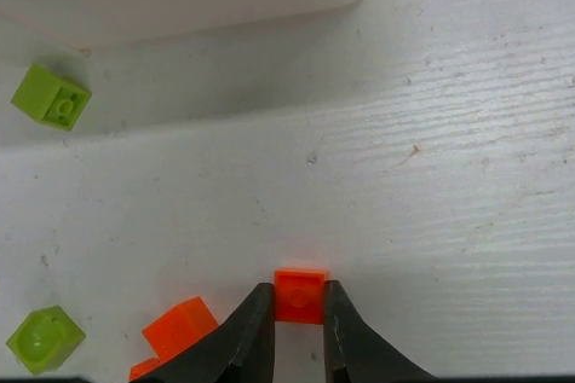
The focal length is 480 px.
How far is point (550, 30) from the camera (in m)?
0.140
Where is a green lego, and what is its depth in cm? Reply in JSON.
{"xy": [50, 99], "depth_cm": 15.4}
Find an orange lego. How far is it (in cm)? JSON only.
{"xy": [299, 288], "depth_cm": 14.8}
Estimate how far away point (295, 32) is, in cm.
15.3
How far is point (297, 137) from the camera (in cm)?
15.4
